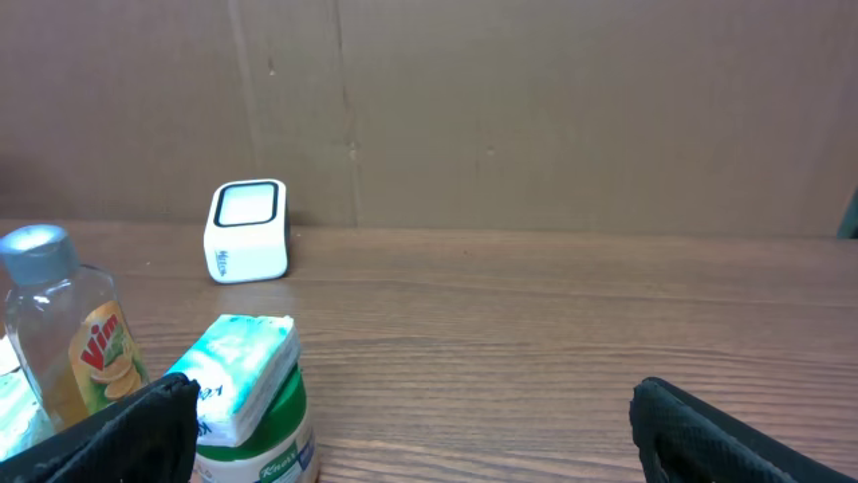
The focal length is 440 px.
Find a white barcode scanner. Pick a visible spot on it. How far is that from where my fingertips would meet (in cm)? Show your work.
Where the fingertips would meet: pixel (424, 399), depth ≈ 9.5 cm
White barcode scanner: pixel (246, 239), depth ≈ 49.1 cm
Forward = object depth − fingertip depth = 49.1 − 9.5 = 39.6 cm
Right of the fingertips ≈ -20.3 cm
Down from the fingertips ≈ -3.5 cm
Distance = √(forward² + right² + down²) = √(39.6² + (-20.3)² + (-3.5)²) = 44.6 cm
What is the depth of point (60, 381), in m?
0.256
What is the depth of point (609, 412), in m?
0.323
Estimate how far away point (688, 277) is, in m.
0.498
